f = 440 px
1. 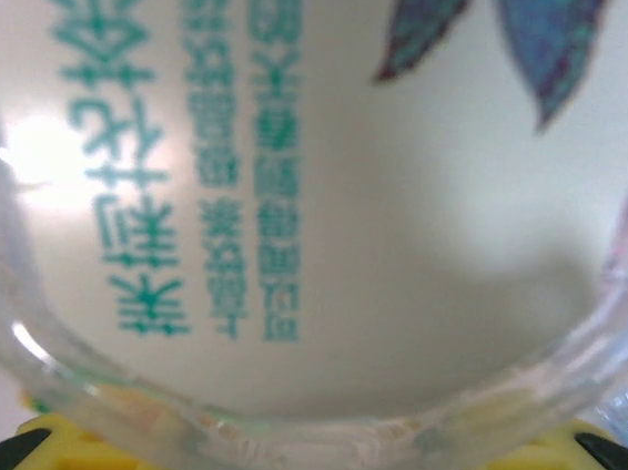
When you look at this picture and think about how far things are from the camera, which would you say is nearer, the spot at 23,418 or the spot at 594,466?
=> The nearer one is the spot at 594,466.
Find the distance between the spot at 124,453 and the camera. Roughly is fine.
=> Approximately 6 cm.
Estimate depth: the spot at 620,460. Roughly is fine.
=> Roughly 6 cm from the viewpoint.
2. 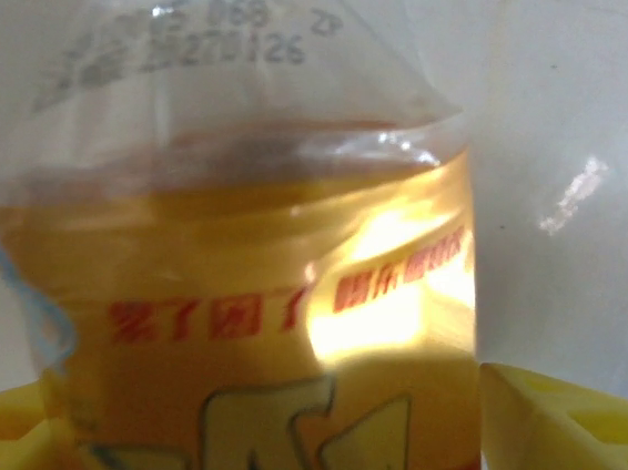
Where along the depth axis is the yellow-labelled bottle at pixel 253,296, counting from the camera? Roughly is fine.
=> The depth is 5 cm.
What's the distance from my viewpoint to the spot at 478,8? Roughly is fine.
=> Depth: 7 cm.
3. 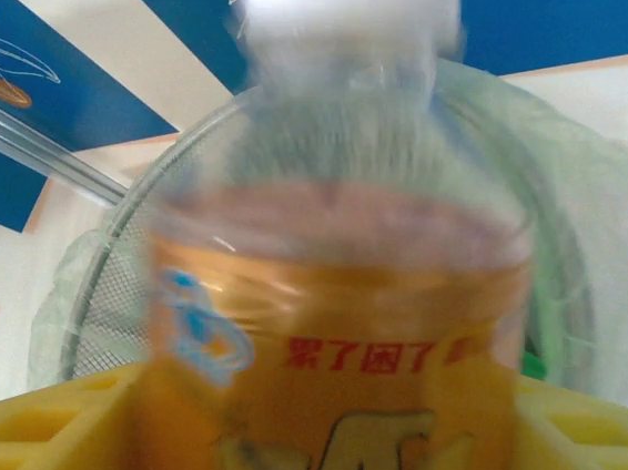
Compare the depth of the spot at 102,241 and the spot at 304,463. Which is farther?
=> That's the spot at 102,241.
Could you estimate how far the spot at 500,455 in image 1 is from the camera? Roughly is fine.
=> It's about 6 cm away.
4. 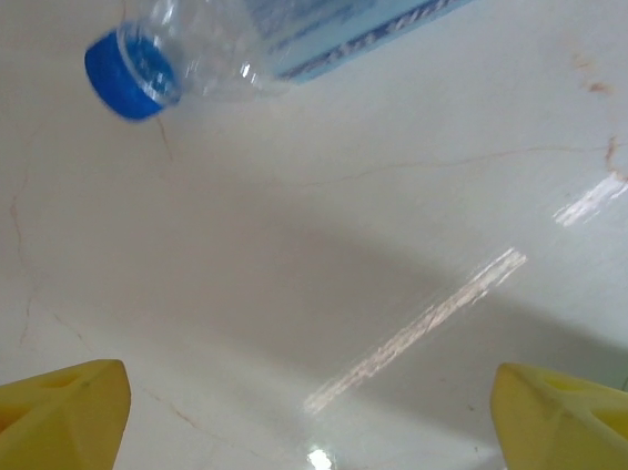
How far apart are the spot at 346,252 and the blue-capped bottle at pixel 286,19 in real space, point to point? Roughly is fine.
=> ~10 cm
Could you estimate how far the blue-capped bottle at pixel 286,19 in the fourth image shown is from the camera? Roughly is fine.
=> The blue-capped bottle at pixel 286,19 in the fourth image shown sits about 12 cm away.
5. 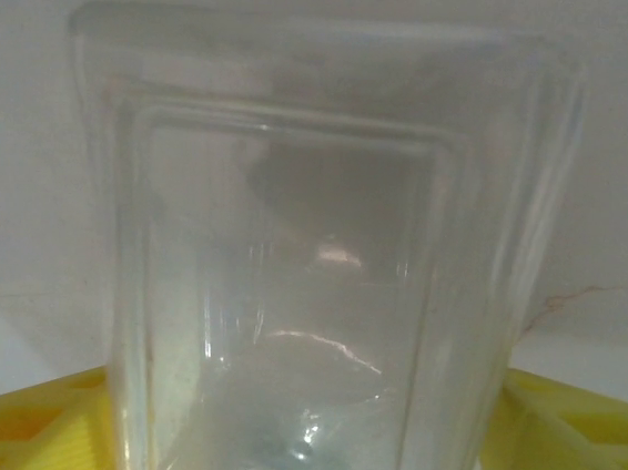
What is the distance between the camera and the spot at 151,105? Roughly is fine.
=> Depth: 10 cm.
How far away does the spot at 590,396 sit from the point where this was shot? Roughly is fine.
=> About 8 cm.
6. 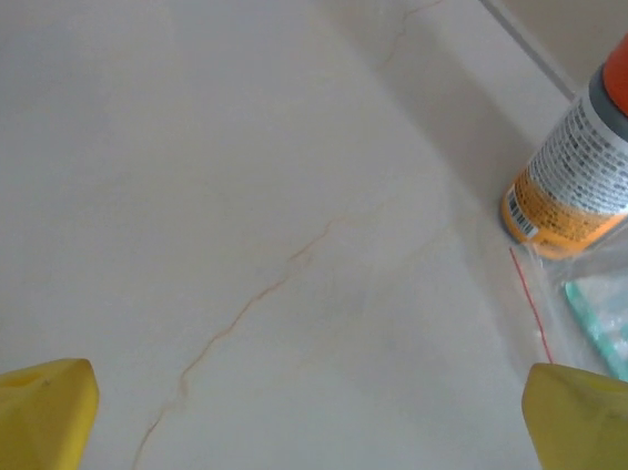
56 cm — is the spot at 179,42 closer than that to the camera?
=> Yes.
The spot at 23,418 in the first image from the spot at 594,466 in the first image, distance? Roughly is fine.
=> Approximately 49 cm.
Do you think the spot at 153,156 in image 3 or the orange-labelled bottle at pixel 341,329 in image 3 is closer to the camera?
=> The orange-labelled bottle at pixel 341,329 in image 3, I think.
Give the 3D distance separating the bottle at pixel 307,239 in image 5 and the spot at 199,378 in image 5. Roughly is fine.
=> Best guess: 5 cm.
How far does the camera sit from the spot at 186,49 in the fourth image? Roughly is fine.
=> Its depth is about 18 cm.
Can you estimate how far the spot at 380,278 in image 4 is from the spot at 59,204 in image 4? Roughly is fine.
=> Around 16 cm, point to point.
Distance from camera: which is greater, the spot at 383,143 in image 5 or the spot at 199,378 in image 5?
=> The spot at 199,378 in image 5 is further.
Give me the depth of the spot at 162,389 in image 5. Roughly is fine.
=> 12 cm, roughly.
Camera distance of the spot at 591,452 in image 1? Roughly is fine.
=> Approximately 6 cm.
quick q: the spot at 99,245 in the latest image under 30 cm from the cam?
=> Yes.
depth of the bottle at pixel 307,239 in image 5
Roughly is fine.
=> The camera is 11 cm from the bottle at pixel 307,239 in image 5.
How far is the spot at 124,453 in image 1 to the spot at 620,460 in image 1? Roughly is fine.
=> Approximately 7 cm.
